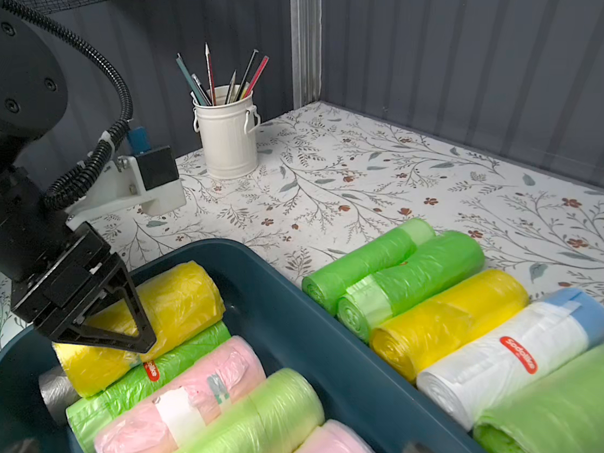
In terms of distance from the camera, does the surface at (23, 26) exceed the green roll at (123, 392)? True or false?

false

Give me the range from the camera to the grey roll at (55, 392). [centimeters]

25.3 cm

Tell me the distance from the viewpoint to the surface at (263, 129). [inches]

30.5 in

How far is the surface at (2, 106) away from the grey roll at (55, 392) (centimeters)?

22.2 cm

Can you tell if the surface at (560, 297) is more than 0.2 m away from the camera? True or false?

true

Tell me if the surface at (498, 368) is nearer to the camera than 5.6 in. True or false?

false

